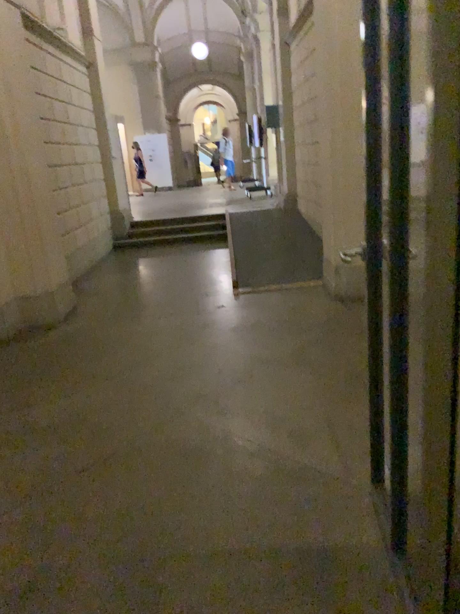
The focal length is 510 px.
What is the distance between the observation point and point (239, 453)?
2.50 metres

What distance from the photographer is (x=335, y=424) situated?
2.68 m

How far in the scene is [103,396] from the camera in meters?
3.26

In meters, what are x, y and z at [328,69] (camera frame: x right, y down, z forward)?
(0.89, -2.06, 4.54)

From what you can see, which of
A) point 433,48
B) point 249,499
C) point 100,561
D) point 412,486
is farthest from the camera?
point 249,499

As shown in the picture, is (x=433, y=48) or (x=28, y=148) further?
(x=28, y=148)

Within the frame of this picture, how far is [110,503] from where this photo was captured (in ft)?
7.28

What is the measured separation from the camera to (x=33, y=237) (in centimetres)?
485

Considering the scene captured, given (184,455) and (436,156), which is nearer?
(436,156)

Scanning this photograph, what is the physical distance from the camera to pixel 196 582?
1.78 m

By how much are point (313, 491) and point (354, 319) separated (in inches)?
89.6

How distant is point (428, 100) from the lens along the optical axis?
0.99 metres

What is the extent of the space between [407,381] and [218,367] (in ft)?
7.87

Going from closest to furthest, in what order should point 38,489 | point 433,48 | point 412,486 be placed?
point 433,48, point 412,486, point 38,489

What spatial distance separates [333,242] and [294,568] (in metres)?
3.46

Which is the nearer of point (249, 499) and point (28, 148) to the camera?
point (249, 499)

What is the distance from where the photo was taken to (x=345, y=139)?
441 cm

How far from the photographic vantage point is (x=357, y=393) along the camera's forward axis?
9.84ft

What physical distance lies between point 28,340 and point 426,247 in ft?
13.2

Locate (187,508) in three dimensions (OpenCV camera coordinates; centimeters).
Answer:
(-18, 88, 214)

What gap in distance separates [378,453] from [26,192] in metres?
3.96

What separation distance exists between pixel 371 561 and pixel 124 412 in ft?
5.58

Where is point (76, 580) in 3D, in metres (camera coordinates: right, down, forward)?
(-0.55, 1.00, 1.82)
